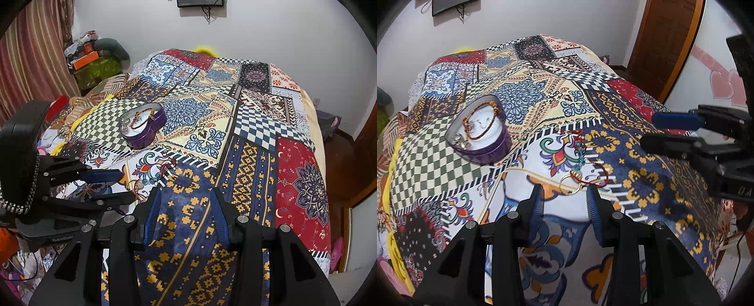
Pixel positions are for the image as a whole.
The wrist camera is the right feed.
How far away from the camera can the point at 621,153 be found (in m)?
0.151

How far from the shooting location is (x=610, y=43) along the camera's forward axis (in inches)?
55.95

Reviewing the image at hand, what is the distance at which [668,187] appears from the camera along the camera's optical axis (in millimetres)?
112

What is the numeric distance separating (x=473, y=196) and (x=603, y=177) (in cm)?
15.4

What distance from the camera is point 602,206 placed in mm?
88

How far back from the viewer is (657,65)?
129.2cm

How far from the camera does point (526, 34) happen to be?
966mm

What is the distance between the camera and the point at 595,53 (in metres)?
1.479

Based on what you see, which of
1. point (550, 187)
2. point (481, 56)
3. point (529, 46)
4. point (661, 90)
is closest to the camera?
point (550, 187)

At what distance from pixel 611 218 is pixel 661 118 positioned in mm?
111

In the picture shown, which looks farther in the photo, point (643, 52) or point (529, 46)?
point (643, 52)

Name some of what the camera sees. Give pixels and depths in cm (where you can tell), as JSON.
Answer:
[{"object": "gold ring", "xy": [570, 186]}, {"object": "patchwork bedspread", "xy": [528, 78], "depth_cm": 27.3}, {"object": "red thread bracelet", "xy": [588, 164]}, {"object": "purple heart-shaped box", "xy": [480, 132], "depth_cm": 16.5}]

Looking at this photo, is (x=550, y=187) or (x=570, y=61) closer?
(x=550, y=187)

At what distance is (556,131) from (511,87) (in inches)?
6.74

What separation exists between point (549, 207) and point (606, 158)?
76 millimetres

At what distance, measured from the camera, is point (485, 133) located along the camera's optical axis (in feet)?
0.529

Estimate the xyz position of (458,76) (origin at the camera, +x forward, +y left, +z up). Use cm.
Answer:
(32.2, 34.7, 24.1)

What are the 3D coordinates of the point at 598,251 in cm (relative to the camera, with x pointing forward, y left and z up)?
(9.0, -2.5, -7.7)
